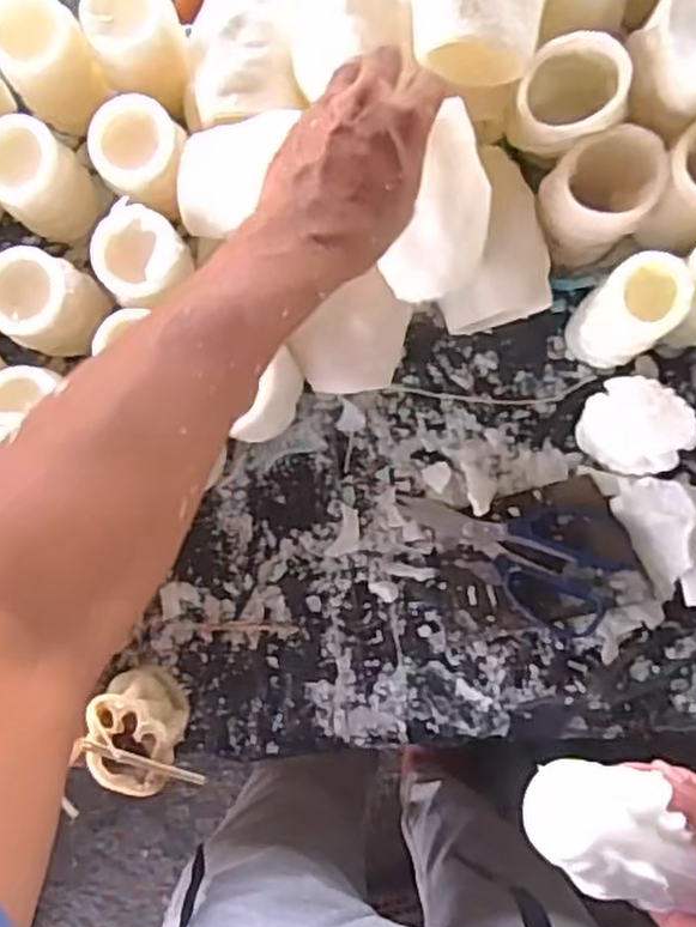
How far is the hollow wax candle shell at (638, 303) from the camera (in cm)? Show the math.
Edge pixels: (578, 361), (683, 260)
Real span ~ 9.8 cm
Apparent span = sqrt((683 - 578)**2 + (361 - 260)**2) = 146 px
Focal length ~ 810 px
Distance from the camera = focal length * real span / apparent span = 810 * 9.8 / 146 = 54.4 cm
